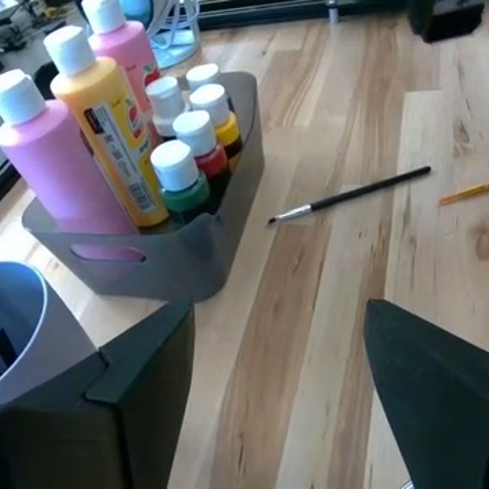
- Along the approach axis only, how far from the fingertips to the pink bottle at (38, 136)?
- roughly 17.2 centimeters
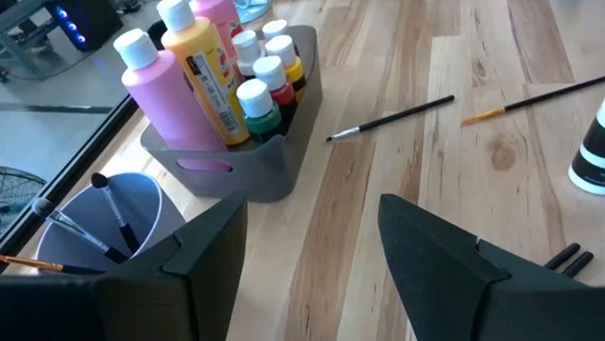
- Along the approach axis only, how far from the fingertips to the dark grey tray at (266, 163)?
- roughly 17.0 centimeters
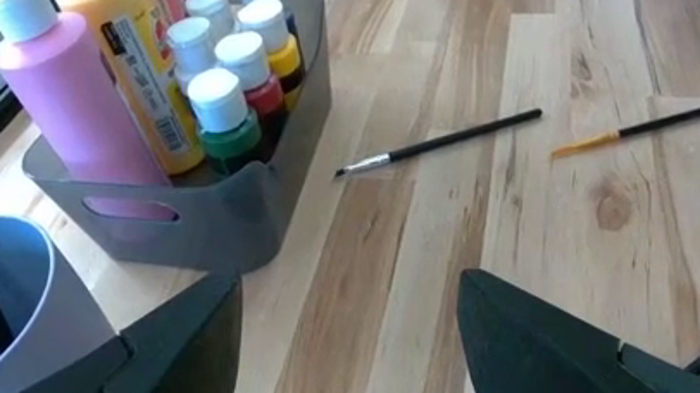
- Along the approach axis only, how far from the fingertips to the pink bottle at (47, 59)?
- roughly 17.2 centimeters
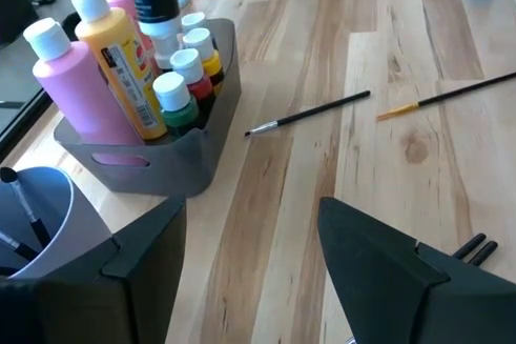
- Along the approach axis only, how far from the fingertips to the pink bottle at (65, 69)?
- roughly 17.2 centimeters
